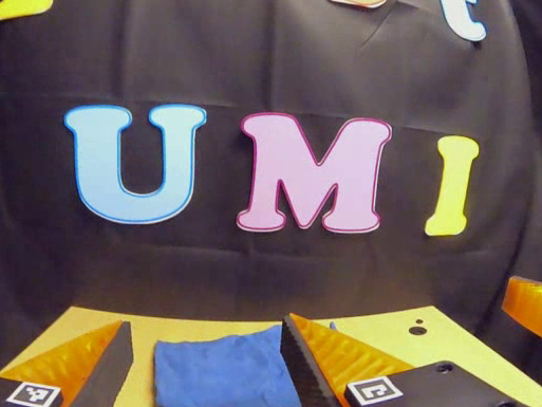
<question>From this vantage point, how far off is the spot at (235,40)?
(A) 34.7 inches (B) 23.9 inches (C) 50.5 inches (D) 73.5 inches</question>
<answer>B</answer>
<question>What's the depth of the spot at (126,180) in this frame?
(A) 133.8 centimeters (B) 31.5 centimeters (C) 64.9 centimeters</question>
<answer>C</answer>
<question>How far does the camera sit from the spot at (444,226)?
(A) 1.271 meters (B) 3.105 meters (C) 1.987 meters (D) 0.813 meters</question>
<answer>D</answer>
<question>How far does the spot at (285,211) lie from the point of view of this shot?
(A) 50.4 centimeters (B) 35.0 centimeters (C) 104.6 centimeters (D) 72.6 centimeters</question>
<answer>D</answer>
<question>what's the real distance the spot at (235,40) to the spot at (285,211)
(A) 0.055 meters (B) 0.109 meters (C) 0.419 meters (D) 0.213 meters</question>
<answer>C</answer>
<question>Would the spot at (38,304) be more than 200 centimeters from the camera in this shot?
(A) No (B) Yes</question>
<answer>A</answer>
